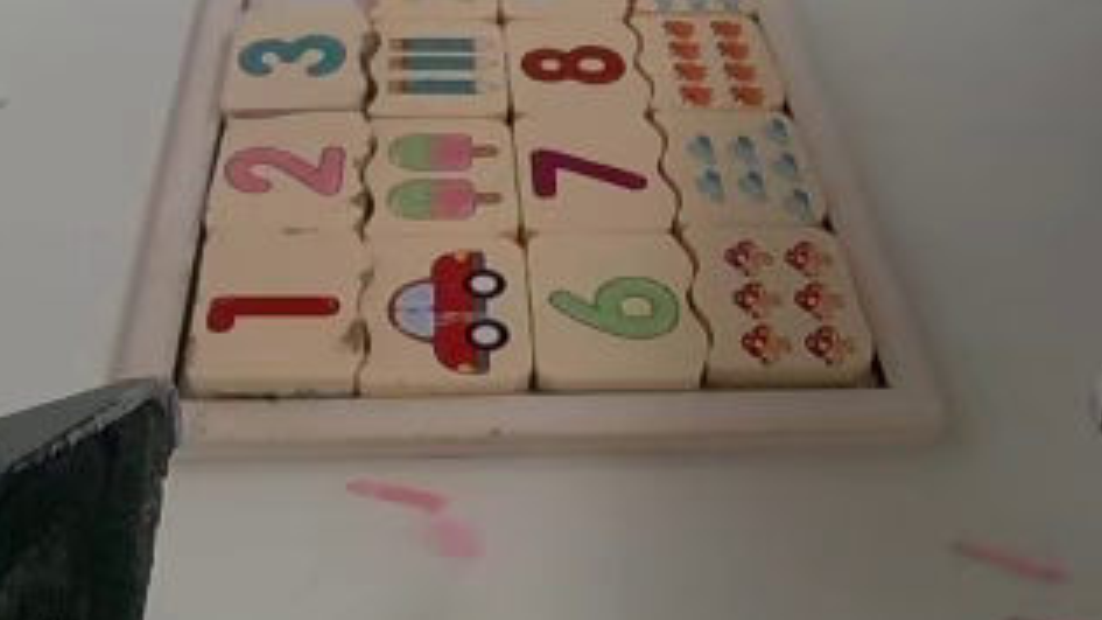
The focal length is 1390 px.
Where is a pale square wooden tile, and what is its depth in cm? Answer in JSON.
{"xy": [292, 169], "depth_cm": 25.4}
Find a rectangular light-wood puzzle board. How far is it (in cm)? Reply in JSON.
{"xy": [509, 187], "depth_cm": 25.4}
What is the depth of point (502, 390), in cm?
21.8
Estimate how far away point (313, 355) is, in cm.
21.9
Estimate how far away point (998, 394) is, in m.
0.226
